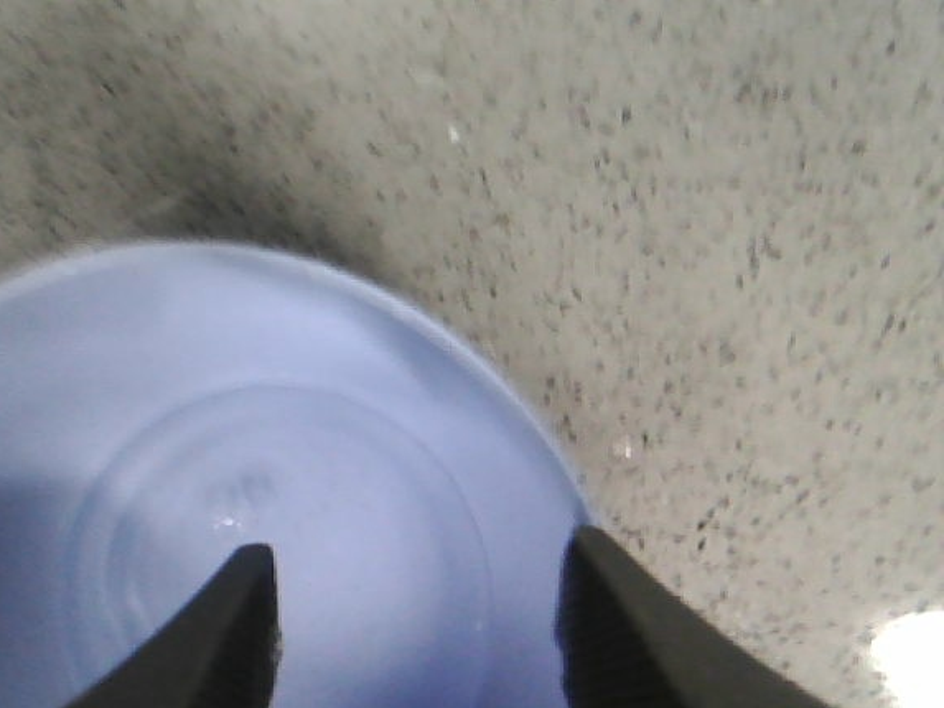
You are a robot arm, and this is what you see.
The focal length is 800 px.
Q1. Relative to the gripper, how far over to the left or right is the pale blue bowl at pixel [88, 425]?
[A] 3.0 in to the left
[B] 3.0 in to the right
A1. A

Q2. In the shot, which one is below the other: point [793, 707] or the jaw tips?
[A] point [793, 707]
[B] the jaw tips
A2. A

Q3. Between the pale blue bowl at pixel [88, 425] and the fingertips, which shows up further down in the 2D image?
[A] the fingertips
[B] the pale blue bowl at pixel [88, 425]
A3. A

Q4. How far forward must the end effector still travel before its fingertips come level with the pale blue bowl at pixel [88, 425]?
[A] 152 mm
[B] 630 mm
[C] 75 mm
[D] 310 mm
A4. C

